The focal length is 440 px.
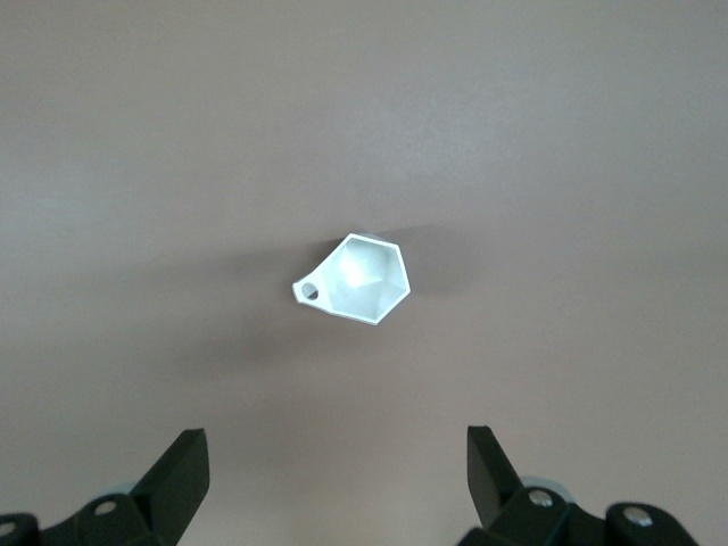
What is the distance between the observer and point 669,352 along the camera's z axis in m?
0.516

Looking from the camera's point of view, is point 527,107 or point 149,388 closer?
point 527,107

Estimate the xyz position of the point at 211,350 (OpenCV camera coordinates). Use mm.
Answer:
(-186, 91, 525)

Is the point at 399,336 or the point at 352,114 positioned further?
the point at 399,336

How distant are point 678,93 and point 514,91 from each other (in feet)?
0.567

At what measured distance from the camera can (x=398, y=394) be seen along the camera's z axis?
0.532 metres

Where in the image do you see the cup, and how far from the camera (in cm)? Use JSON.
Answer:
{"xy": [362, 280], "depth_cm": 48.2}

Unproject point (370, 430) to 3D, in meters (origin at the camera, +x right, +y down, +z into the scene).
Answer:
(0.004, 0.192, 0.542)

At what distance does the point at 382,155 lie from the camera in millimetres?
479

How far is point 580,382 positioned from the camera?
0.525m

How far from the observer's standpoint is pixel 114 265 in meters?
0.508

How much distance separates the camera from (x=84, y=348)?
0.526 metres

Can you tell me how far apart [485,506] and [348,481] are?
47.3cm

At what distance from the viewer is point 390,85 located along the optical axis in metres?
0.465

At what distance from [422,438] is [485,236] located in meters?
0.259

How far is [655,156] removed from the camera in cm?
47.3

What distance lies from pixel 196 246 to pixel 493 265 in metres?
0.339

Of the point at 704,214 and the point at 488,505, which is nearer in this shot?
the point at 488,505
